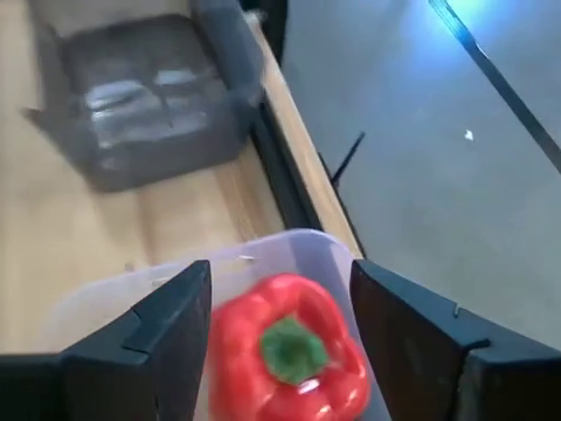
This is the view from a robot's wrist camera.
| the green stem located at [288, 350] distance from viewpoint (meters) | 0.153 |
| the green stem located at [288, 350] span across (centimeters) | 2.6 |
